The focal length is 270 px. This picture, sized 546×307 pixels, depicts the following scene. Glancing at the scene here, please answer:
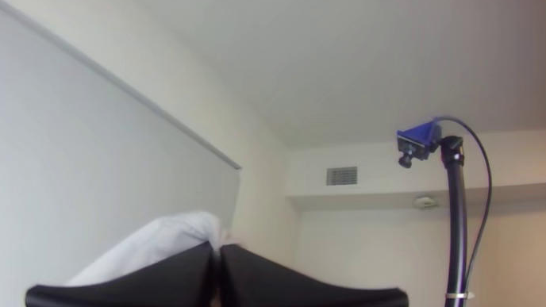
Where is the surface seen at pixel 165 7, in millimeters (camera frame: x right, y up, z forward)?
(-439, 666, 1029)

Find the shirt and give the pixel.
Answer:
[151, 247]

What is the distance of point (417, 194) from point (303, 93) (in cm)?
104.0

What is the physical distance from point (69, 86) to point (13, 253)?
585mm

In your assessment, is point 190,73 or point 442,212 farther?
point 442,212

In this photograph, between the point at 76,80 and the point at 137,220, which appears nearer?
the point at 76,80

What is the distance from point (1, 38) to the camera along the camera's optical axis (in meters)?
0.485

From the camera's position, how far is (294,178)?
2124 mm

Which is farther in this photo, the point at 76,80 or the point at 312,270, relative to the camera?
the point at 312,270

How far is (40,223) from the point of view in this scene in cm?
57.5

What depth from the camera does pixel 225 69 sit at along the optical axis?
4.637 ft

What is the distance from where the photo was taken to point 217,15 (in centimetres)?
108.1

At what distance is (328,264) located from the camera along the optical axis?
2.062 metres

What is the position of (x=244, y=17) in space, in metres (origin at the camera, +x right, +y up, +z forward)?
(-0.100, 0.593, 1.089)

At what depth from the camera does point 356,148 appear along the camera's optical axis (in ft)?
6.580

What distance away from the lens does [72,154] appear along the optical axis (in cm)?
71.3

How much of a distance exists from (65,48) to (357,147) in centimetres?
190.0

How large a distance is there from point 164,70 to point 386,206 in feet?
5.937
